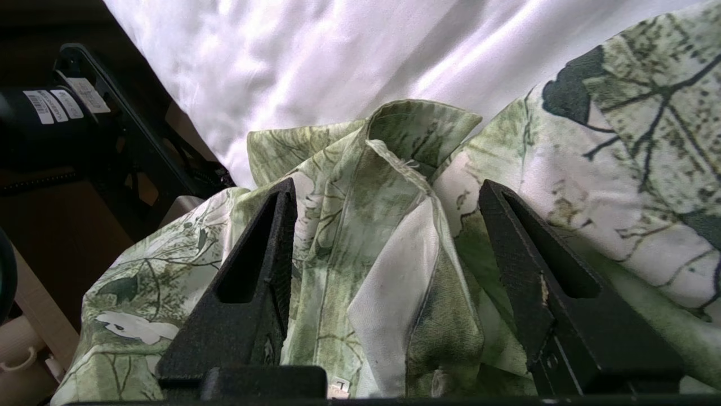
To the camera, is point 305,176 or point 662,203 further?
point 305,176

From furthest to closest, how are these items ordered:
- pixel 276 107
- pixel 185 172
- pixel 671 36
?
pixel 185 172 → pixel 276 107 → pixel 671 36

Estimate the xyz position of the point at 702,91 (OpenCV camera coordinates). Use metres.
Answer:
(0.090, -0.030, 0.097)

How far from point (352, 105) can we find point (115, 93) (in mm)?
322

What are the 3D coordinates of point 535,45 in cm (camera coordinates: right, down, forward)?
(5.5, -5.0, 11.6)

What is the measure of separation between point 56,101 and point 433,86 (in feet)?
1.26

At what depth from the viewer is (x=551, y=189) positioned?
0.377 ft

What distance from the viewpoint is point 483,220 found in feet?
0.40

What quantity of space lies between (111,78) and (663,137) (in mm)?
446

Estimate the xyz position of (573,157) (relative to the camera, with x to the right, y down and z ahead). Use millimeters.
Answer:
(64, -14, 111)

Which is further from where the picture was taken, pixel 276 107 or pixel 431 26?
pixel 276 107

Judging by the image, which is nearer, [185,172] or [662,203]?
[662,203]

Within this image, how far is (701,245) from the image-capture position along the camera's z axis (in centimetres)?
10.1

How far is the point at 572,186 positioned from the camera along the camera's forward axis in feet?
0.37

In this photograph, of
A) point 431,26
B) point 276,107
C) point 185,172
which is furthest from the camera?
point 185,172

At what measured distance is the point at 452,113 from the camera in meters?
0.14

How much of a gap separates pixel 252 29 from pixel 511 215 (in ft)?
0.55

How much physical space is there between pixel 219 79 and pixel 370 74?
0.387ft

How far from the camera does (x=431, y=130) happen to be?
0.14m

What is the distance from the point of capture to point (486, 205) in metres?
0.12

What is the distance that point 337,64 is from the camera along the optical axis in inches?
6.74

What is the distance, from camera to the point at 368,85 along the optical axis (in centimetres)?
16.6

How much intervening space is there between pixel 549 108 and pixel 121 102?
0.41 metres
